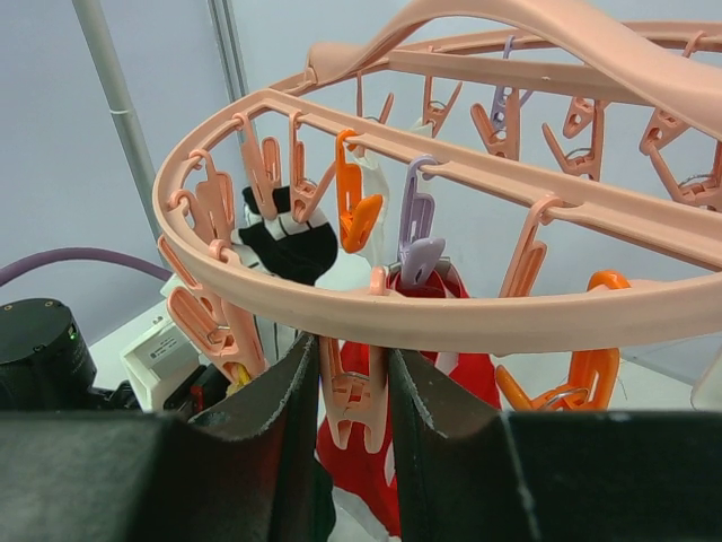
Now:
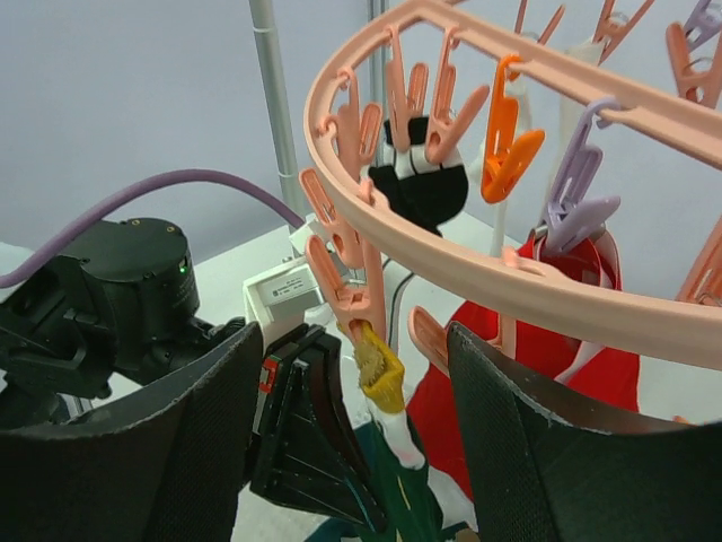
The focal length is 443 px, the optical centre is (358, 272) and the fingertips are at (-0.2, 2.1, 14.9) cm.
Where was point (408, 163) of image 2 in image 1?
[279, 227]
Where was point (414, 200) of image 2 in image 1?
[290, 258]
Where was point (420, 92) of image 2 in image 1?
[274, 165]
